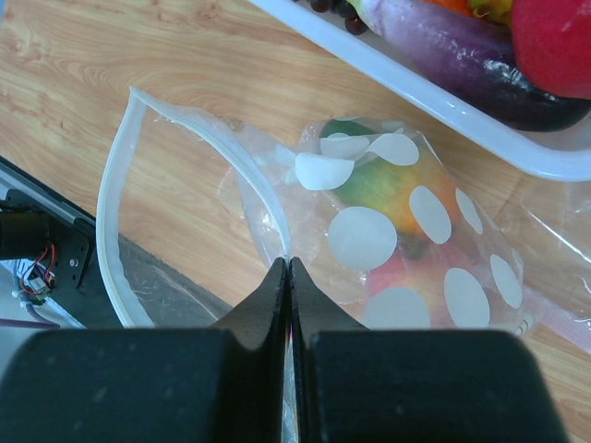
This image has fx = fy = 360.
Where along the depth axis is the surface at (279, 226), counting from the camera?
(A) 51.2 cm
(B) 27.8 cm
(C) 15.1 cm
(C)
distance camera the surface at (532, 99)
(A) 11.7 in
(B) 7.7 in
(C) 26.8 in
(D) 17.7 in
(B)
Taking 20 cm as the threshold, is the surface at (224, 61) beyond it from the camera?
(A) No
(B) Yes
(B)
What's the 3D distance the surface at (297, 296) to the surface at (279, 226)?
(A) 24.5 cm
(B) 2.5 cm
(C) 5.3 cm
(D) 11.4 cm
(C)
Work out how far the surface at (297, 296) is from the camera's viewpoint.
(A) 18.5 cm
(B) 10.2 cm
(B)
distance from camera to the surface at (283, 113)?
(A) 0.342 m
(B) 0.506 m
(A)
